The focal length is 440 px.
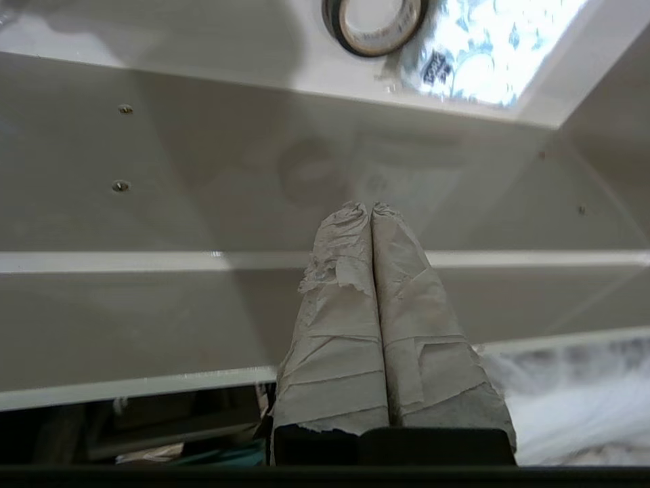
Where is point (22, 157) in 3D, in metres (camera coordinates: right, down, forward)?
(-0.159, -0.045, 0.231)

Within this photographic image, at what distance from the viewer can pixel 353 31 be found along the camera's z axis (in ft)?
0.993

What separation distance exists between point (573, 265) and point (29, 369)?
0.344m

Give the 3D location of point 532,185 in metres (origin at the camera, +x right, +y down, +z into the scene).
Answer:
(0.170, -0.048, 0.354)

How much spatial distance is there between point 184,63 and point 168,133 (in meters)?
0.064

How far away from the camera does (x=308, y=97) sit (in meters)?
0.335

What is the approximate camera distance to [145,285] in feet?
0.714

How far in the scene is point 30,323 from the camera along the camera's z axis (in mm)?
191

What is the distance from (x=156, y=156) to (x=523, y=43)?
267 millimetres

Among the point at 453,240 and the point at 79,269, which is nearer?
the point at 79,269

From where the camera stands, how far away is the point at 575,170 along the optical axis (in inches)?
15.17

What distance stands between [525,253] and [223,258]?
8.20 inches

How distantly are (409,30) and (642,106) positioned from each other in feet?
0.687

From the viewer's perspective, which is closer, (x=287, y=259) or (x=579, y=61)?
(x=287, y=259)

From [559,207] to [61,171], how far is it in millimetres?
349

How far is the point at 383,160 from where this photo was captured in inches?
12.51

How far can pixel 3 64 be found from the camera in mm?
261

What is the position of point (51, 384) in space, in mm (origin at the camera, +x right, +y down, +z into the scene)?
(-112, 57, 179)

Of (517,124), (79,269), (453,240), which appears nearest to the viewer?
(79,269)

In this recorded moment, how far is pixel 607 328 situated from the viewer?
0.298 m

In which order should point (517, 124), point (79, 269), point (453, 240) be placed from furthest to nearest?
1. point (517, 124)
2. point (453, 240)
3. point (79, 269)

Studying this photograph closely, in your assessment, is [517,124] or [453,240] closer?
[453,240]

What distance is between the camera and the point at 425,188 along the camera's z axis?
313mm
